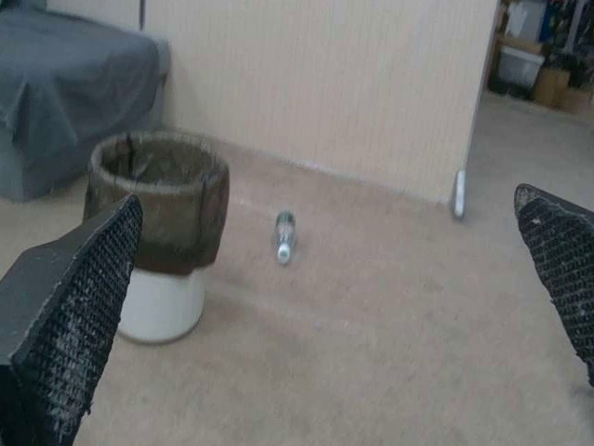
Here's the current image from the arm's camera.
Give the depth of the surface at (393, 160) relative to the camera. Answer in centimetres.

172.1cm

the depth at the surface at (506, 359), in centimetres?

103.2cm

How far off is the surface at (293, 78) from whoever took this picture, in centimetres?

172.2cm

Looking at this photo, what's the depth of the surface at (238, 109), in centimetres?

180.6cm

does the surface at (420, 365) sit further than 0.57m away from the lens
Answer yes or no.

yes

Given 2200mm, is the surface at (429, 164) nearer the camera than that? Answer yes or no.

yes

